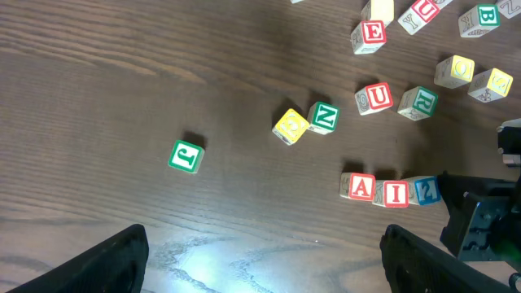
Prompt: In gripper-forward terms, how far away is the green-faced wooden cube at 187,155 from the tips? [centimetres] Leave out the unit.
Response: 18.6

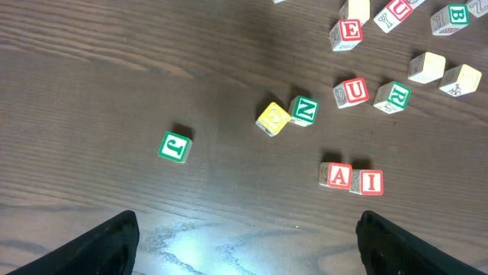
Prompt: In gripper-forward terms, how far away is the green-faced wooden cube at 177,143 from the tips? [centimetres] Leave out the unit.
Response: 18.7

